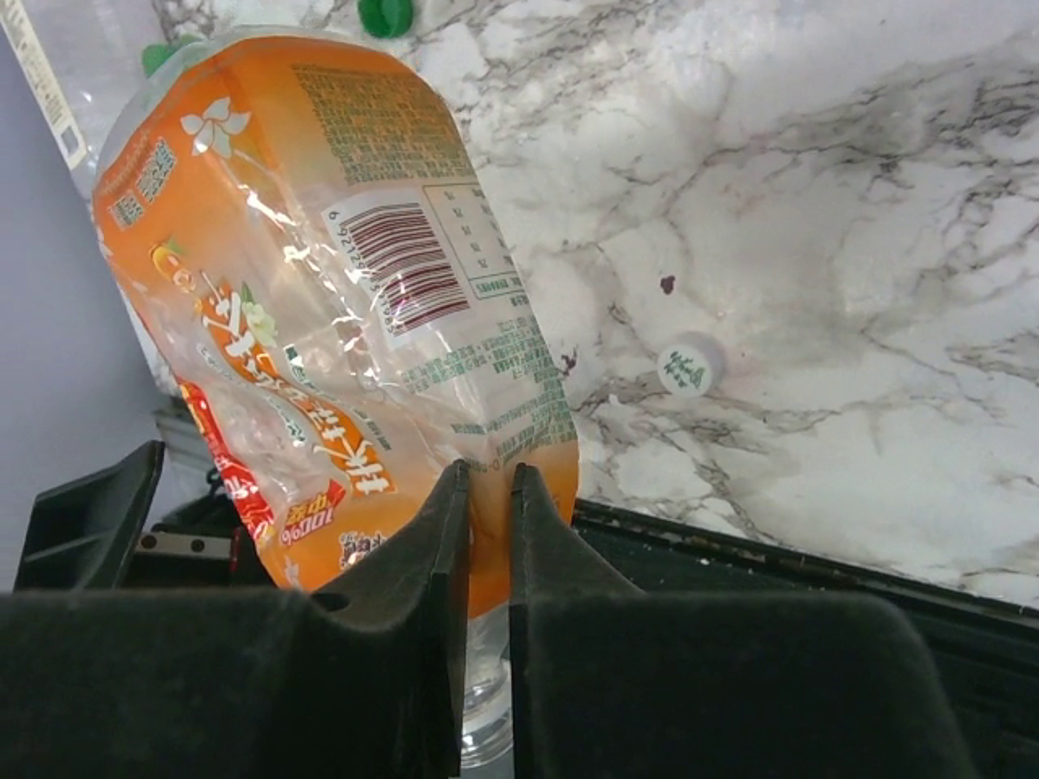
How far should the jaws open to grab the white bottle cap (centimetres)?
3.1
